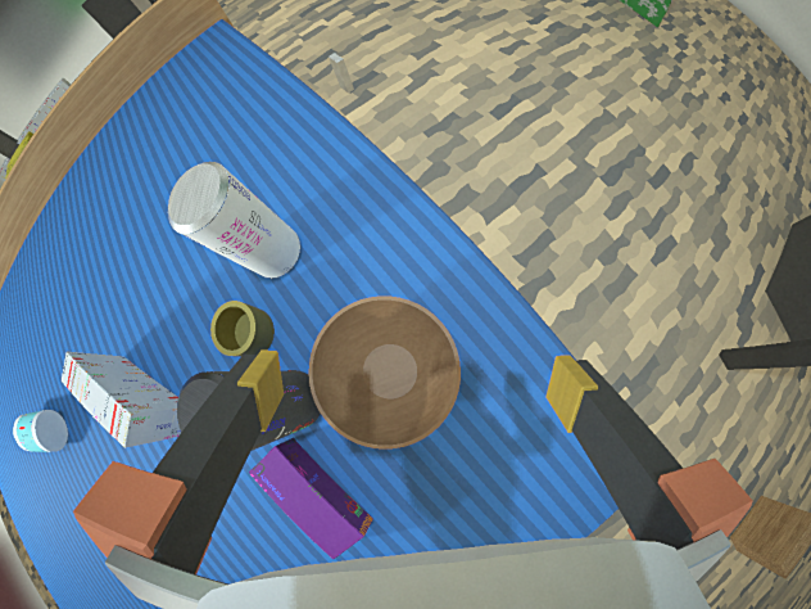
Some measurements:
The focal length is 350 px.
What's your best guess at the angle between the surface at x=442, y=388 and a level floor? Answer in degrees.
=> 53
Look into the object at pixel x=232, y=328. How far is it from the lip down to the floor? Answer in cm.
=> 3.3
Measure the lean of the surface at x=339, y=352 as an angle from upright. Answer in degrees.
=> 42
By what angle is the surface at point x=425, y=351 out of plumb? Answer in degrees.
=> 46
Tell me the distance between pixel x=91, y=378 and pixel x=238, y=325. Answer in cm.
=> 16.2
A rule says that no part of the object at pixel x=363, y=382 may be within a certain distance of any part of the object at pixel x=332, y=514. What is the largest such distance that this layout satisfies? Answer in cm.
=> 5.1
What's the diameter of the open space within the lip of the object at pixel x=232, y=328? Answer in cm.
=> 3.8
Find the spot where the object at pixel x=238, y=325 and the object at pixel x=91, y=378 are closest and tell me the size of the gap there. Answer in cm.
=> 8.5
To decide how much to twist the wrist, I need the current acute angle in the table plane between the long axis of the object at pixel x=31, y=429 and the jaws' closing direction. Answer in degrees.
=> 15
